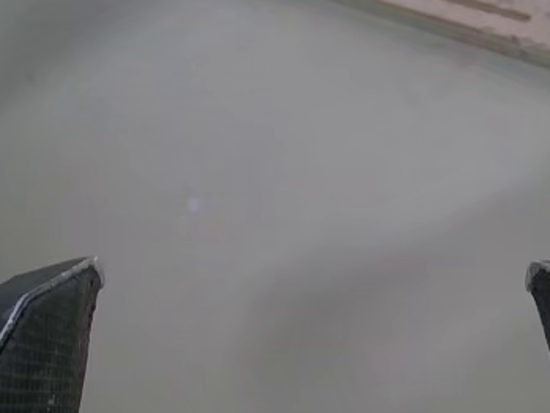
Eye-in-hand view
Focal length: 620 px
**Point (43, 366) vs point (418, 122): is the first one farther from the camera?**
nope

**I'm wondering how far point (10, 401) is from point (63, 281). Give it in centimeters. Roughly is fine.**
about 2 centimeters

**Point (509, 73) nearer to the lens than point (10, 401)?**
nope

